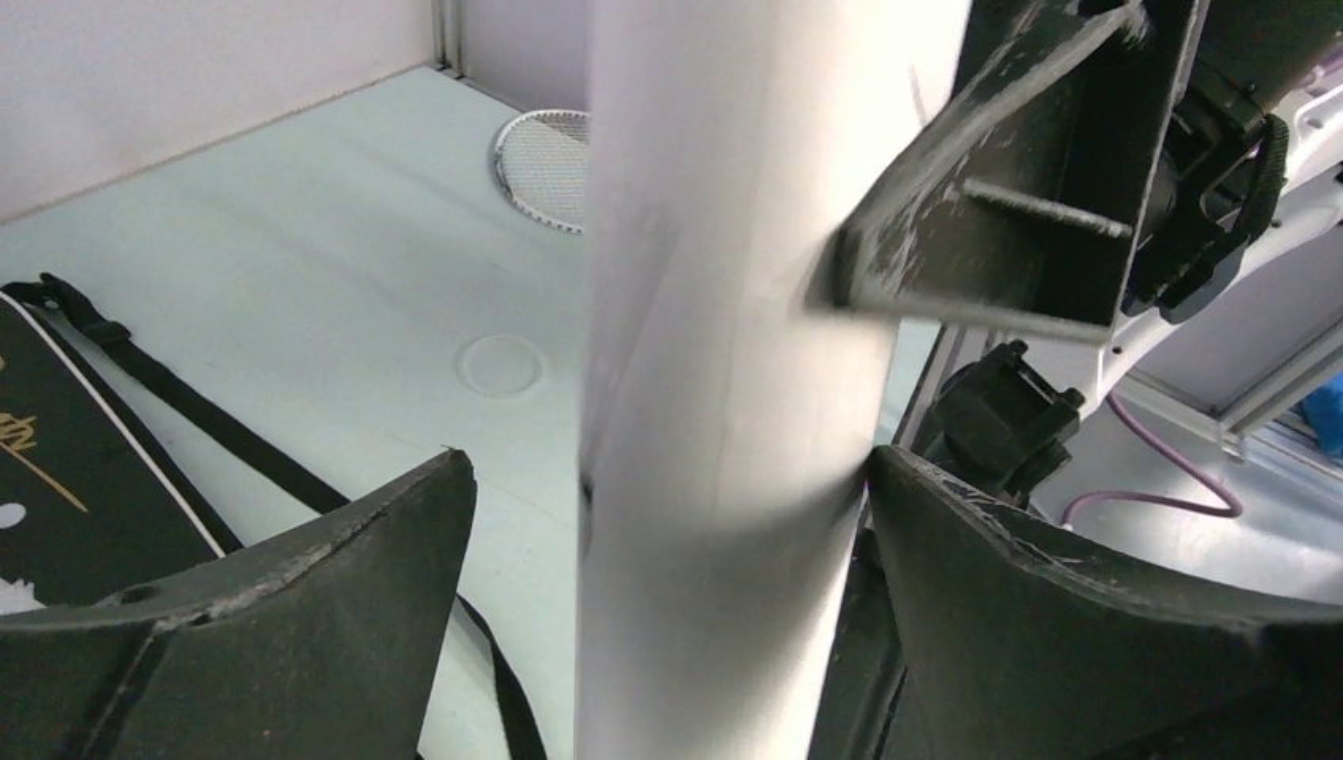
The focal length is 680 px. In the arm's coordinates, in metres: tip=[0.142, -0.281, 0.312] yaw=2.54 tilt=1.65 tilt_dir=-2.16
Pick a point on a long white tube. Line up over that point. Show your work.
Long white tube: pixel (757, 111)
Spot straight below the gripper: (665, 462)
Gap right in the picture ≈ -0.001 m
Gap up in the picture ≈ 0.009 m
Picture right, in the arm's axes = (cos(yaw), sin(yaw)) = (cos(2.54), sin(2.54)) = (-0.824, 0.566)
Picture up, in the arm's axes = (-sin(yaw), cos(yaw)) = (-0.566, -0.824)
Move = gap right * picture right + gap up * picture up = -0.001 * (-0.824, 0.566) + 0.009 * (-0.566, -0.824) = (-0.004, -0.008) m
Goal = tip + move = (0.142, -0.281) + (-0.004, -0.008) = (0.138, -0.289) m
Distance to move = sqrt((-0.004)^2 + (-0.008)^2) = 0.009 m
Already lined up (within 0.02 m)? 0.009 < 0.02, so yes
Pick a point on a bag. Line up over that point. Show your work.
Bag: pixel (81, 553)
Spot straight below the gripper: (665, 462)
Gap right in the picture ≈ -0.284 m
Gap up in the picture ≈ 0.105 m (measured in the arm's xy plane; from this camera angle, the point appears below the landing spot)
Picture right, in the arm's axes = (cos(yaw), sin(yaw)) = (cos(2.54), sin(2.54)) = (-0.824, 0.566)
Picture up, in the arm's axes = (-sin(yaw), cos(yaw)) = (-0.566, -0.824)
Move = gap right * picture right + gap up * picture up = -0.284 * (-0.824, 0.566) + 0.105 * (-0.566, -0.824) = (0.175, -0.247) m
Goal = tip + move = (0.142, -0.281) + (0.175, -0.247) = (0.317, -0.528) m
Distance to move = sqrt(0.175^2 + (-0.247)^2) = 0.303 m
Already lined up (within 0.02 m)? 0.303 >= 0.02, so no
